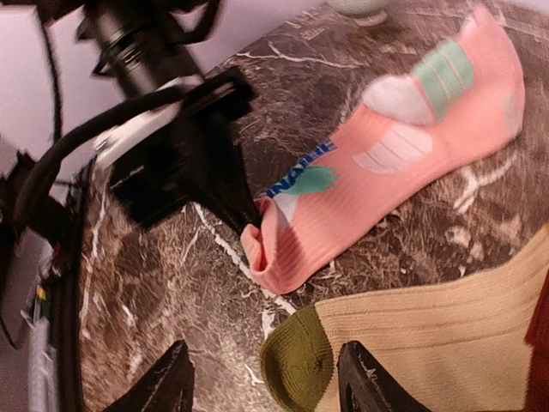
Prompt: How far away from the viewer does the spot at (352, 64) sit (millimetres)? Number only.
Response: 301

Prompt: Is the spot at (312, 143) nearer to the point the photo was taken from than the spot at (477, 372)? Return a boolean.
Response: False

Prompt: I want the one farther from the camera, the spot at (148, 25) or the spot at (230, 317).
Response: spot at (230, 317)

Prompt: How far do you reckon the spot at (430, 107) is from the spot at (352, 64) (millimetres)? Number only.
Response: 161

